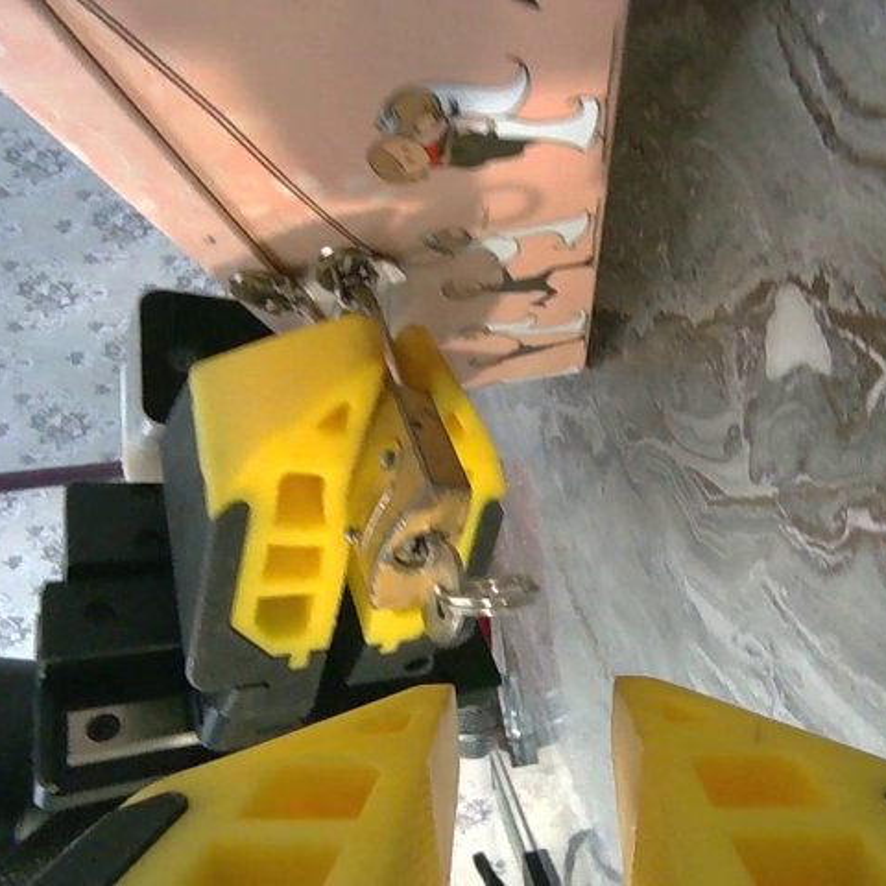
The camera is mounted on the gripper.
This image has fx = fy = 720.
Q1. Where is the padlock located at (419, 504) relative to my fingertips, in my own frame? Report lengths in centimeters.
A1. left 1.8, up 1.6 and forward 2.7

